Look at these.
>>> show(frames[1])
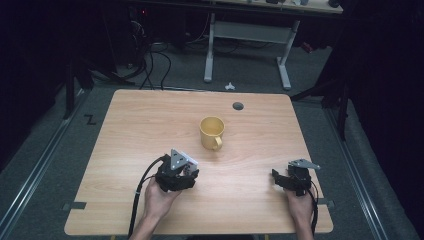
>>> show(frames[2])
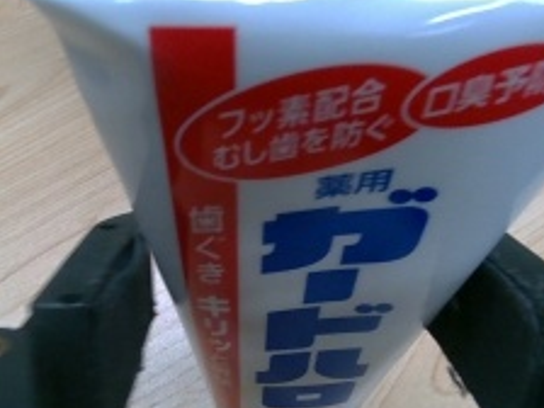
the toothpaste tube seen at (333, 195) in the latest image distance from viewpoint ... 5.3 cm
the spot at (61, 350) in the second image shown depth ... 6.9 cm
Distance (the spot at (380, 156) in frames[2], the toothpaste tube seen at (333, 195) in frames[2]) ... 0.6 cm
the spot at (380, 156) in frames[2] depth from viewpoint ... 4.9 cm
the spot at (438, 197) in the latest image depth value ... 5.5 cm
